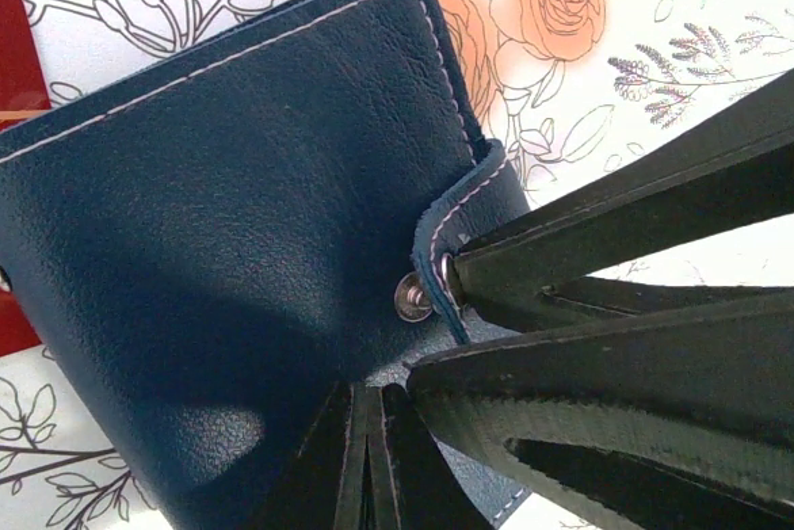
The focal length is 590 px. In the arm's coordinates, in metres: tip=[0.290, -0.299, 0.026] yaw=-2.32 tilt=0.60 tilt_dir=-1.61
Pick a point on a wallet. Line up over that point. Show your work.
Wallet: pixel (205, 214)
Spot straight below the gripper: (322, 378)
Offset right in the image ≈ -0.025 m
Offset up in the image ≈ 0.034 m
Image right, in the arm's axes = (cos(yaw), sin(yaw)) = (cos(-2.32), sin(-2.32)) = (-0.681, -0.732)
Image up, in the arm's axes = (-sin(yaw), cos(yaw)) = (0.732, -0.681)
Move = offset right × image right + offset up × image up = -0.025 × (-0.681, -0.732) + 0.034 × (0.732, -0.681) = (0.042, -0.005) m
Target = tip + move = (0.290, -0.299) + (0.042, -0.005) = (0.332, -0.304) m
Length of the move = √(0.042² + (-0.005)²) = 0.042 m
Lined up to begin with (within 0.02 m)? 0.042 ≥ 0.02, so no
